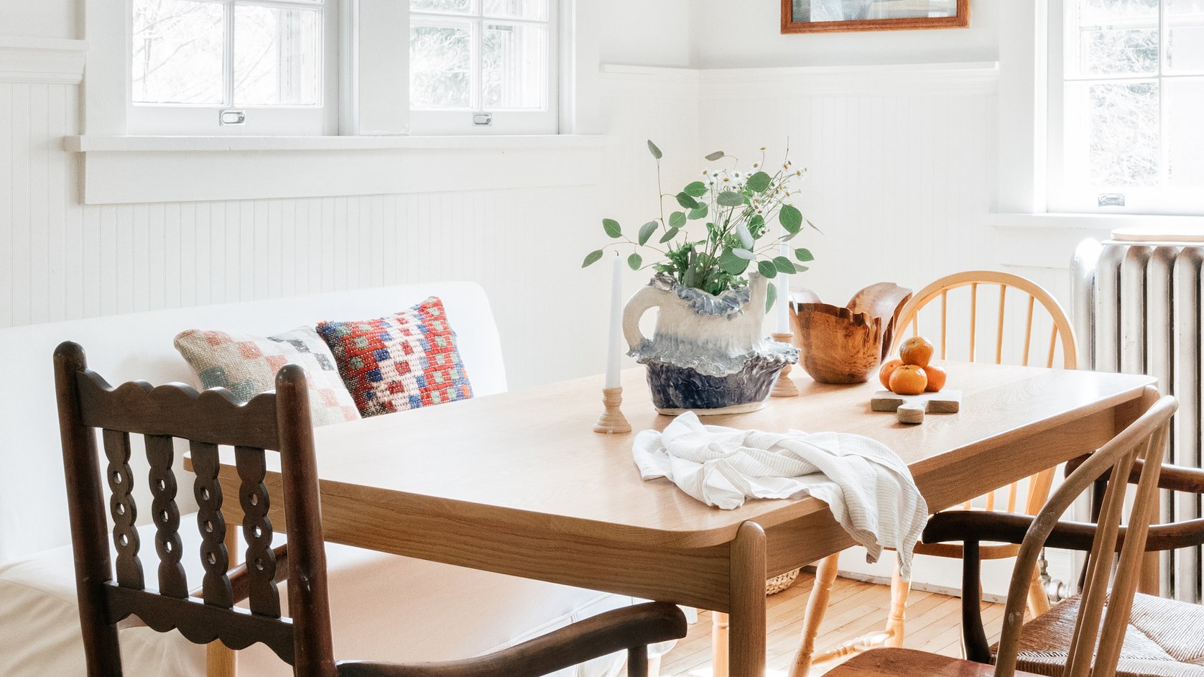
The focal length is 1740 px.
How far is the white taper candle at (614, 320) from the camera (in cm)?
267.6
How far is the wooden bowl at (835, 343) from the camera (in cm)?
293.4
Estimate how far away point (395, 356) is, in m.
3.531
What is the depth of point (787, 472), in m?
2.156
